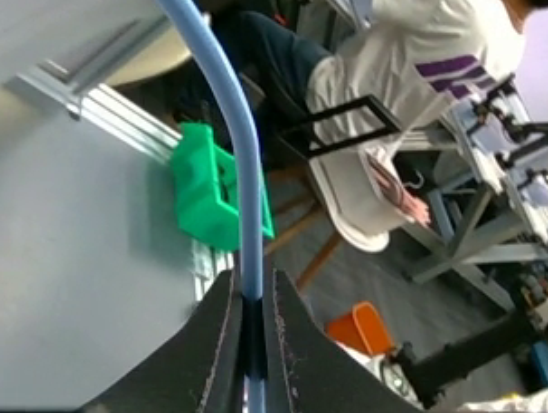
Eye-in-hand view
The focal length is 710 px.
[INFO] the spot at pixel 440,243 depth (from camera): 412.5 cm.
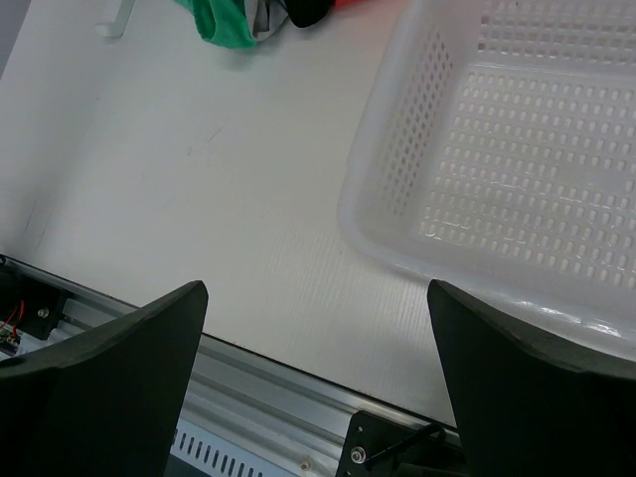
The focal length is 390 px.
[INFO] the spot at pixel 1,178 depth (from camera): 61.9 cm.
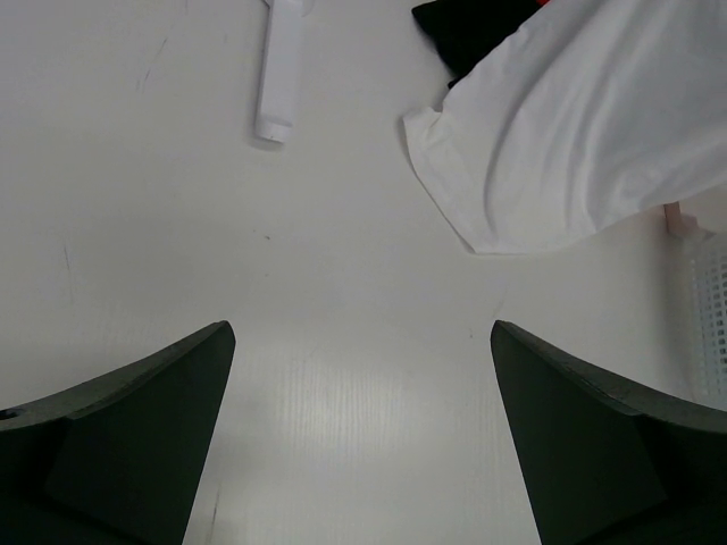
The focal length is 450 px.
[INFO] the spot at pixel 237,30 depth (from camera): 42.2 cm.
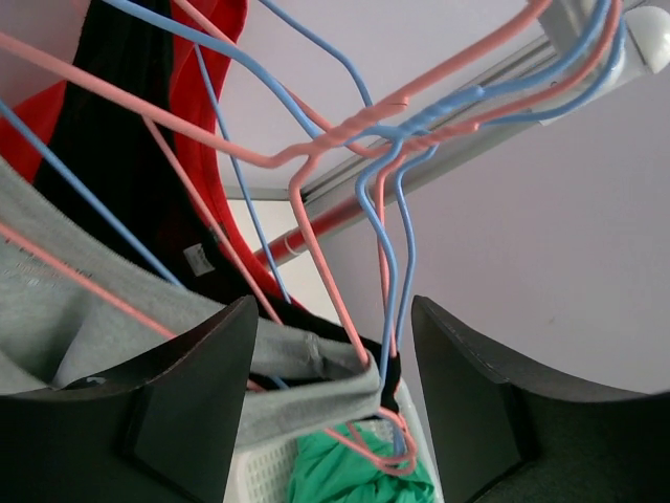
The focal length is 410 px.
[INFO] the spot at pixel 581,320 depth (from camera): 58.9 cm.
